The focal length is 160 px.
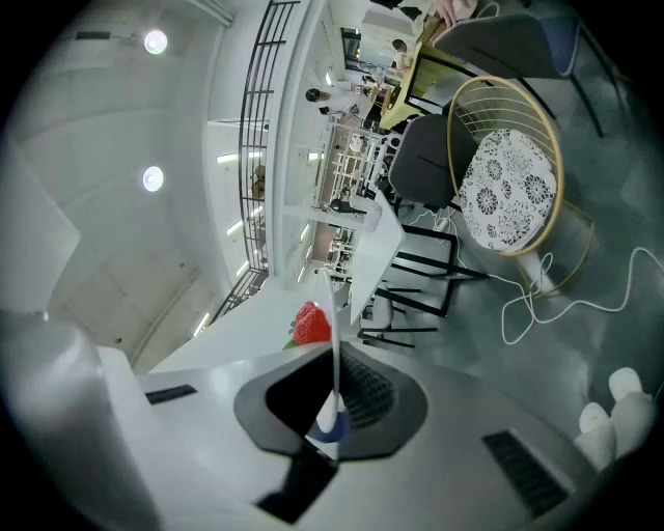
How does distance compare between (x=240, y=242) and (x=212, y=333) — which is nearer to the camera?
(x=212, y=333)

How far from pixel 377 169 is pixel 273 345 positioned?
3.913 m

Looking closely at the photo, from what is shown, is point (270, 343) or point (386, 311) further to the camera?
point (270, 343)

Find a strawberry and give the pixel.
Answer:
(310,324)

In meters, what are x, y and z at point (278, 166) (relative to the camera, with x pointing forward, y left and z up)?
(3.169, 1.314, 2.306)

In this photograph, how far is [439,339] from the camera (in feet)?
3.539

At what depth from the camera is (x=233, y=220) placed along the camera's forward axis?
19.724 feet

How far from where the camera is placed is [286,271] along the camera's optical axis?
5598mm

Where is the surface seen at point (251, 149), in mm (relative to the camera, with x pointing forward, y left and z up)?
(3152, 2112, 2931)

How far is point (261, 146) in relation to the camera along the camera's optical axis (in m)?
2.990

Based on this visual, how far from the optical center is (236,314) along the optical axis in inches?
87.45

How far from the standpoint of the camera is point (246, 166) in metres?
3.319

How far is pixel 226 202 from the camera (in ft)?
17.144

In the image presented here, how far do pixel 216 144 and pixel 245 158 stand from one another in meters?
1.905

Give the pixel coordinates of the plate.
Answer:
(333, 333)

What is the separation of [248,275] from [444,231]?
6015 mm

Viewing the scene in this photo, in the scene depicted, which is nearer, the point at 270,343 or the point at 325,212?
the point at 270,343

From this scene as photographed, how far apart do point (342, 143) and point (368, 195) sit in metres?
2.087

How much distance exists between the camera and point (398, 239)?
0.580 m
